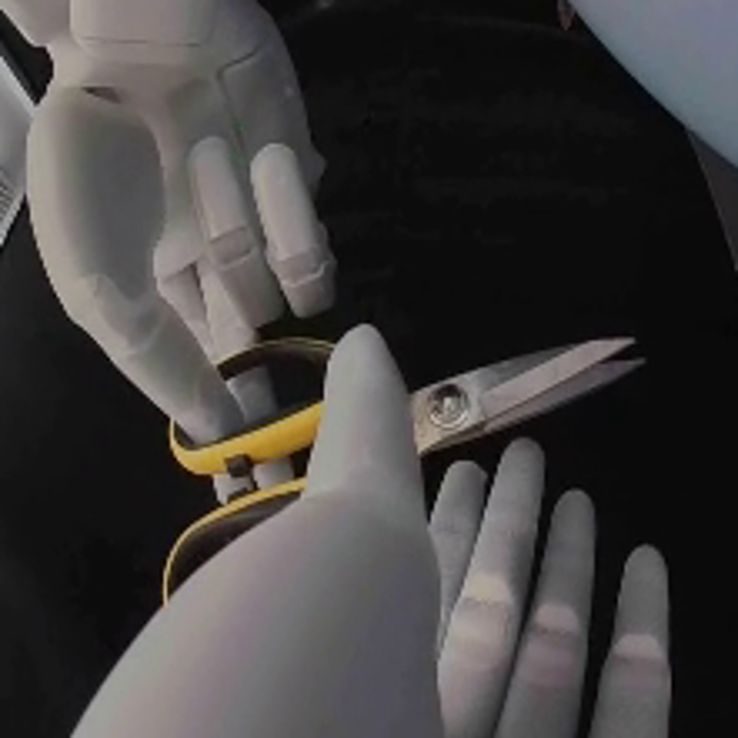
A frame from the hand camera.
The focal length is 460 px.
**Question:** Quick one: depth of the surface at (x=91, y=672), in m?
**Answer:** ~0.517 m

**Question:** Need depth of the surface at (x=576, y=108) from the camera. Give it in m.
**Answer:** ~0.803 m

**Question:** What's the camera depth reading for the surface at (x=51, y=696), in m?
**Answer:** ~0.508 m

**Question:** Which one is more distant from the lens: the surface at (x=439, y=115) or the surface at (x=45, y=722)?
**Answer:** The surface at (x=439, y=115)

**Question:** how far apart the surface at (x=38, y=599) and the surface at (x=439, y=115)
Give it in m.
**Answer:** ~1.023 m

**Question:** Find out if the surface at (x=345, y=238) is farther than 0.32 m from the camera
(Y/N)
**Answer:** Y

